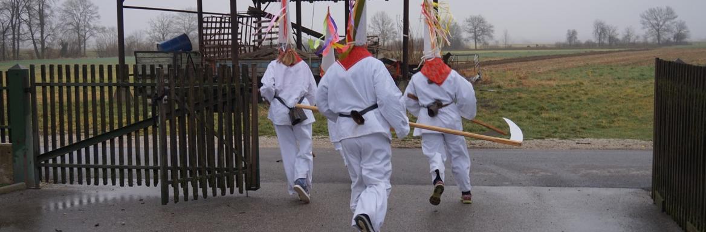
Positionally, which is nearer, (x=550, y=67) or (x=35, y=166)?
(x=35, y=166)

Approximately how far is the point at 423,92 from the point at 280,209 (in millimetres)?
1912

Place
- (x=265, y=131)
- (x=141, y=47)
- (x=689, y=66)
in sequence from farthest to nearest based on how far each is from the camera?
(x=141, y=47), (x=265, y=131), (x=689, y=66)

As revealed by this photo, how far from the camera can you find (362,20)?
638 centimetres

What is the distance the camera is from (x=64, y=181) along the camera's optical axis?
8297 mm

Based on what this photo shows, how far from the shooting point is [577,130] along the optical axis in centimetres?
1672

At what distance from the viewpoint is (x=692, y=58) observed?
162 ft

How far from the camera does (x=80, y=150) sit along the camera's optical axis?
8250 mm

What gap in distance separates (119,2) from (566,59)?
4916cm

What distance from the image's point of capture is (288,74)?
26.5 feet

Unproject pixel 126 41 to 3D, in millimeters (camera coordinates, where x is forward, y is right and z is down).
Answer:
(45062, -13453, -4389)

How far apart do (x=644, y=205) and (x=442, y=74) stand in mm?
2415

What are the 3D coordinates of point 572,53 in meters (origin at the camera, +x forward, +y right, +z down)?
(79.88, 23.02, -6.57)

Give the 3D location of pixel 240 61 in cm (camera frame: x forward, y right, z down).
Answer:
(2031, -300, -146)

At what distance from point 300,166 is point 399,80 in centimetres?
1534

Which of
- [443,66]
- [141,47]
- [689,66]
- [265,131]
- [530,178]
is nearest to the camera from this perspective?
[689,66]

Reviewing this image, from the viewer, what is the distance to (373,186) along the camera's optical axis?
605 centimetres

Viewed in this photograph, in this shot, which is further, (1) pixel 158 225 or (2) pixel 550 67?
(2) pixel 550 67

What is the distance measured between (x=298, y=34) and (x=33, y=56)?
16.0 m

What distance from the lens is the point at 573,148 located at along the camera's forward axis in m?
12.9

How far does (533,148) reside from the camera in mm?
12836

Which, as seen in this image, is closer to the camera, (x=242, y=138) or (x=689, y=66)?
(x=689, y=66)

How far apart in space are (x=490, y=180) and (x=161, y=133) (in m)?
4.06
